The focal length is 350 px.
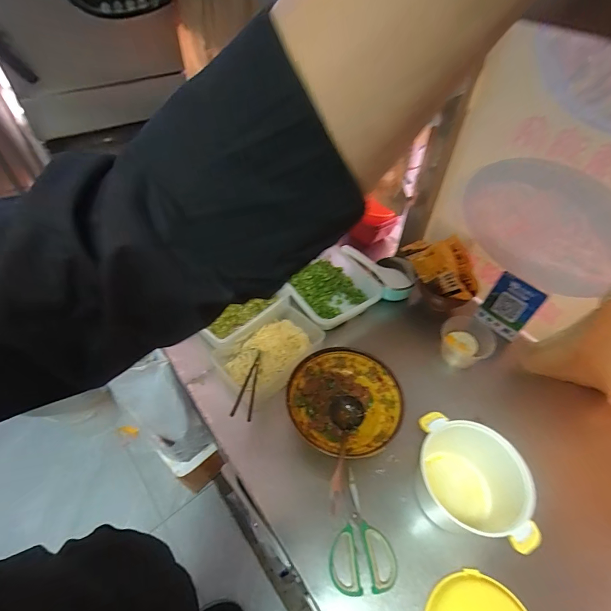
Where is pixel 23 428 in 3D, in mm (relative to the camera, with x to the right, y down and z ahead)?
(-1031, 449, 1295)

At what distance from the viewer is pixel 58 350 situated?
0.503 ft

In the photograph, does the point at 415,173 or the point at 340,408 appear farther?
the point at 415,173

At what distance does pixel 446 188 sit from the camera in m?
0.902

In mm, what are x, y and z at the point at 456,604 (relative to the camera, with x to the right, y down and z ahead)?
(230, 455, 540)

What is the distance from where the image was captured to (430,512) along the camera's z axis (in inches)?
25.12

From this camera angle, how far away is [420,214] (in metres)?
0.989

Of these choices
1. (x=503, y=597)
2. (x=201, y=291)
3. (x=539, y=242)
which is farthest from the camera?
(x=539, y=242)

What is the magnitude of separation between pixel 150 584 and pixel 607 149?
965mm

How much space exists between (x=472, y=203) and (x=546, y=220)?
16.1cm

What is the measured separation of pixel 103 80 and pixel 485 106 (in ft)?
4.556

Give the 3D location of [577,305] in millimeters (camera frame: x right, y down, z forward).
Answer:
(587, 1, 766)

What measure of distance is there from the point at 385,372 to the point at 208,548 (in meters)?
0.992

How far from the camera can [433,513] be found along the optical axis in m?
0.637

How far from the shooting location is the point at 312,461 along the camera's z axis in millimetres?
705

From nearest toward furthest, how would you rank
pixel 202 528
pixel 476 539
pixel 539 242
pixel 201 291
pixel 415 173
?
1. pixel 201 291
2. pixel 476 539
3. pixel 539 242
4. pixel 415 173
5. pixel 202 528

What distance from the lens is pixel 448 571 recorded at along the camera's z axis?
1.910 ft

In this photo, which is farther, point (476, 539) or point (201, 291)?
point (476, 539)

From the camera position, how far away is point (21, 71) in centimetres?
137.3

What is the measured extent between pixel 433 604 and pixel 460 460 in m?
0.231

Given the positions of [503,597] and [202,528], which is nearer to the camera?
[503,597]

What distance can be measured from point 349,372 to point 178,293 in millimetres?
642

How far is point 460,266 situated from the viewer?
2.884 feet
